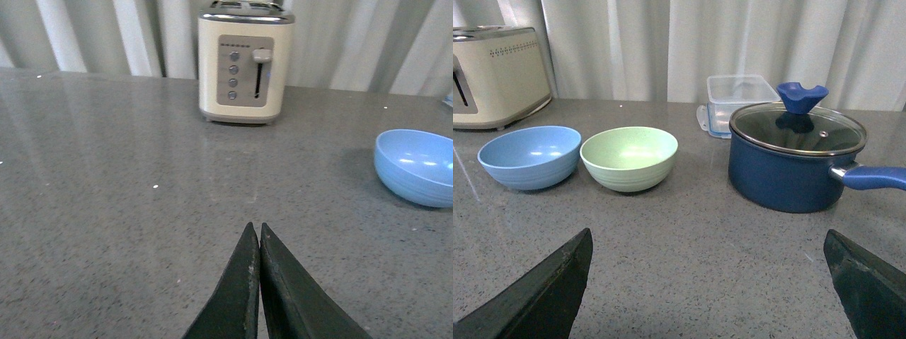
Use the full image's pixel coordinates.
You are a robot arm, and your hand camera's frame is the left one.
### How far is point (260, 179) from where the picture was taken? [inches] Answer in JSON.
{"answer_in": 15.2}

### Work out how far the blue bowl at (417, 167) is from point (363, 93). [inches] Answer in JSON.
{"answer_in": 14.6}

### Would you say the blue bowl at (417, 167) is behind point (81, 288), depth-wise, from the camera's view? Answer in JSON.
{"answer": true}

